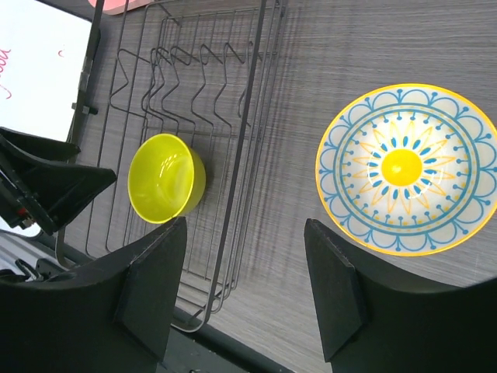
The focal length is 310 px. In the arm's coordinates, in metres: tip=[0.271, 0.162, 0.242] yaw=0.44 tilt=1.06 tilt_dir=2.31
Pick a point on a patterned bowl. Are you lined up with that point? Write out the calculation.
Patterned bowl: pixel (406, 161)
Going straight down, the gripper lands at: (339, 221)
Error right in the picture ≈ 0.073 m
Error up in the picture ≈ 0.051 m
Picture right, in the arm's axes = (cos(yaw), sin(yaw)) = (cos(0.44), sin(0.44)) = (0.905, 0.426)
Picture up, in the arm's axes = (-sin(yaw), cos(yaw)) = (-0.426, 0.905)
Move = error right × picture right + error up × picture up = 0.073 × (0.905, 0.426) + 0.051 × (-0.426, 0.905) = (0.044, 0.077) m
New position = tip + move = (0.271, 0.162) + (0.044, 0.077) = (0.315, 0.239) m
Length of the move = √(0.044² + 0.077²) = 0.089 m
Lined up (within 0.02 m)? 0.089 ≥ 0.02, so no
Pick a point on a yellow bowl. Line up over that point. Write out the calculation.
Yellow bowl: pixel (166, 178)
Going straight down, the gripper lands at: (339, 221)
Error right in the picture ≈ -0.232 m
Error up in the picture ≈ 0.061 m
Picture right, in the arm's axes = (cos(yaw), sin(yaw)) = (cos(0.44), sin(0.44)) = (0.905, 0.426)
Picture up, in the arm's axes = (-sin(yaw), cos(yaw)) = (-0.426, 0.905)
Move = error right × picture right + error up × picture up = -0.232 × (0.905, 0.426) + 0.061 × (-0.426, 0.905) = (-0.236, -0.044) m
New position = tip + move = (0.271, 0.162) + (-0.236, -0.044) = (0.035, 0.118) m
Length of the move = √((-0.236)² + (-0.044)²) = 0.240 m
Lined up before moving (within 0.02 m)? 0.240 ≥ 0.02, so no
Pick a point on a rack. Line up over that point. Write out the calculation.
Rack: pixel (194, 75)
Going straight down, the gripper lands at: (339, 221)
Error right in the picture ≈ -0.205 m
Error up in the picture ≈ 0.217 m
Picture right, in the arm's axes = (cos(yaw), sin(yaw)) = (cos(0.44), sin(0.44)) = (0.905, 0.426)
Picture up, in the arm's axes = (-sin(yaw), cos(yaw)) = (-0.426, 0.905)
Move = error right × picture right + error up × picture up = -0.205 × (0.905, 0.426) + 0.217 × (-0.426, 0.905) = (-0.278, 0.109) m
New position = tip + move = (0.271, 0.162) + (-0.278, 0.109) = (-0.007, 0.271) m
Length of the move = √((-0.278)² + 0.109²) = 0.299 m
Lined up before moving (within 0.02 m)? 0.299 ≥ 0.02, so no
